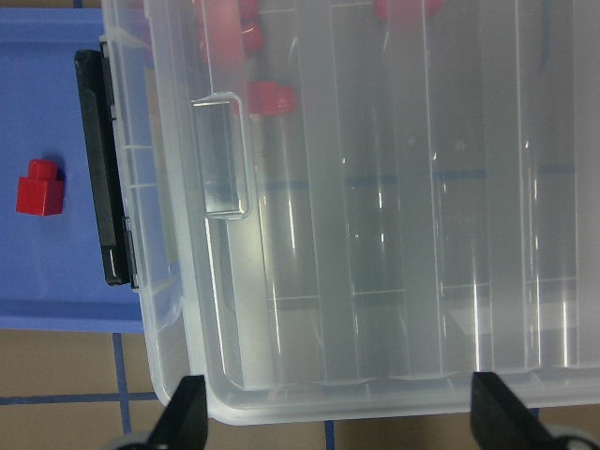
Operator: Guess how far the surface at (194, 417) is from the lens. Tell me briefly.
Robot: Depth: 13 centimetres.
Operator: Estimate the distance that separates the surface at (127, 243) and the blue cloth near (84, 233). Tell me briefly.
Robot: I don't see any blue cloth in this image.
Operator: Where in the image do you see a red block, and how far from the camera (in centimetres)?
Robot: (39, 189), 45 centimetres
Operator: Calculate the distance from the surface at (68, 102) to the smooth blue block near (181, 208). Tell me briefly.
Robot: There isn't a smooth blue block in this view.
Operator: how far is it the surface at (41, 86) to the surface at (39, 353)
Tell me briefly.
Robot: ~30 centimetres
